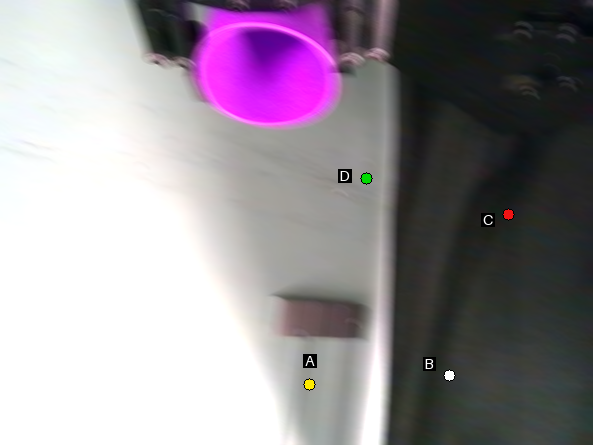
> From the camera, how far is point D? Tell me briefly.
1025 millimeters.
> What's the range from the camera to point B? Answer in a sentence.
I'd estimate 871 millimeters.
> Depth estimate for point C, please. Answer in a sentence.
It's 853 millimeters away.
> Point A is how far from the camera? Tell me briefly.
909 millimeters.
